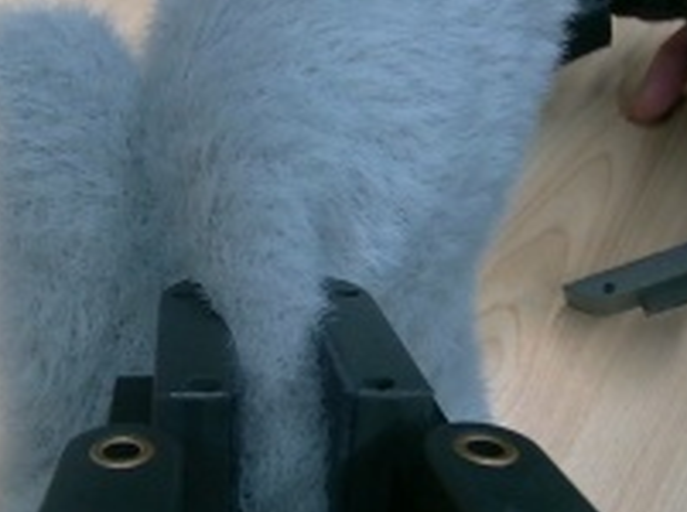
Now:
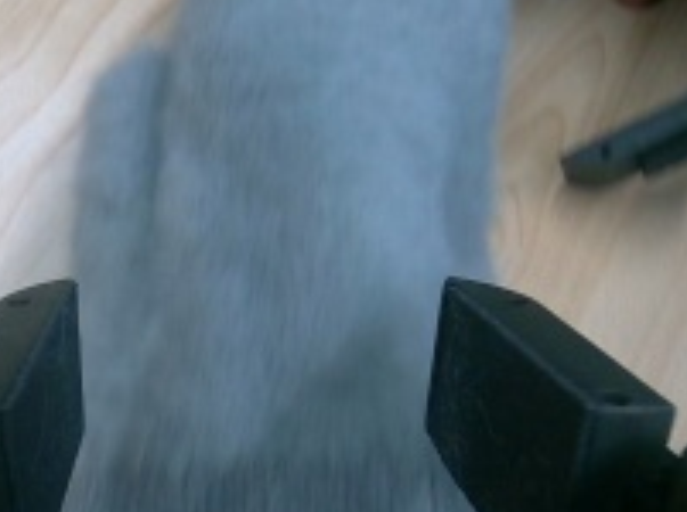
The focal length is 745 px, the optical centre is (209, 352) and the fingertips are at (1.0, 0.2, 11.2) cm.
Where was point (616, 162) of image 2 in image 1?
[618, 297]
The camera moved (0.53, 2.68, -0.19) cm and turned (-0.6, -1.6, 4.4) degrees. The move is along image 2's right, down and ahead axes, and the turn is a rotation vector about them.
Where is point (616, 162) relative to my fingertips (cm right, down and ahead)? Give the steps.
In image 1: (618, 297)
Lens distortion: small
With the camera's turn undone = (618, 297) rotated by (0.6, 1.6, -4.4) degrees = (640, 256)
Disparity in y = 256 − 162 = 94 px
Pixels from centre = 256 − 352 = -96 px
Depth = (focal length × move down − pixels from centre × move ahead) ÷ disparity = (745 × 2.68 − (-96) × (-0.19)) ÷ 94 = (1996.6 − 18.24) ÷ 94 = 1978.36 ÷ 94 = 21.0 cm
Right of the camera ≈ 11.6 cm
Down from the camera ≈ -5.5 cm
Offset = (right, down, depth) − fingertips = (11.6, -5.5, 21.0) − (1.0, 0.2, 11.2) = (10.6, -5.7, 9.8) cm
Between the fingers? no
